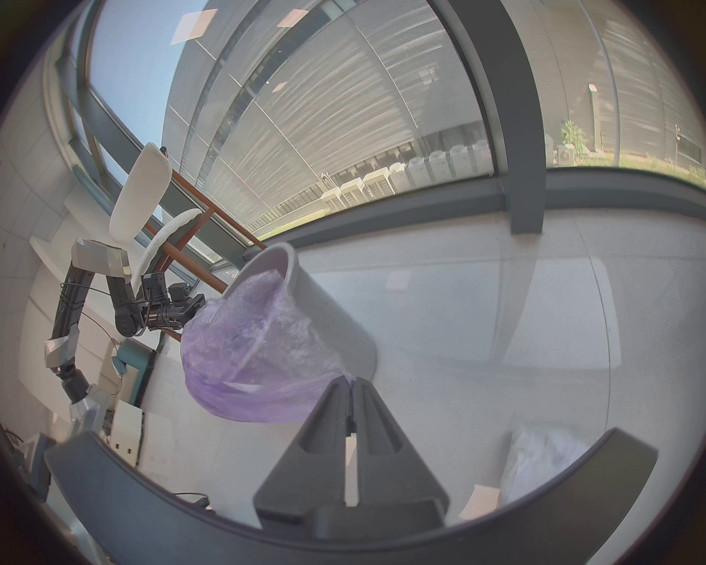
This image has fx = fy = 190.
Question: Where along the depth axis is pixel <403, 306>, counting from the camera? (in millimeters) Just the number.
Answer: 380

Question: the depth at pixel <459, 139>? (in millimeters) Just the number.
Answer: 338

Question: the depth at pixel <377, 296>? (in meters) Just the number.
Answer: 0.433

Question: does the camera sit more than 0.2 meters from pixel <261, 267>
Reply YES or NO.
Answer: YES

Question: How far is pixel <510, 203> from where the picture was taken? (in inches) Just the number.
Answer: 10.8

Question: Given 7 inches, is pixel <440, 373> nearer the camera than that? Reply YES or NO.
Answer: NO

